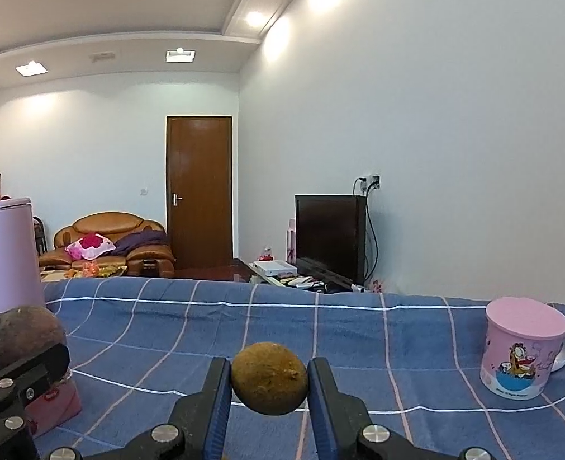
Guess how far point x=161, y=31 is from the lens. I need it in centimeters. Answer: 314.4 centimeters
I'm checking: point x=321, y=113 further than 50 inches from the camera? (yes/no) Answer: yes
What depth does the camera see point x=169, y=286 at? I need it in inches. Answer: 19.5 inches
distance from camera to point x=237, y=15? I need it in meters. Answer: 2.959 meters
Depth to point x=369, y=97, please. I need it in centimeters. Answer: 174.1 centimeters
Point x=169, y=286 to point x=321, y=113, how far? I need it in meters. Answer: 2.043 meters
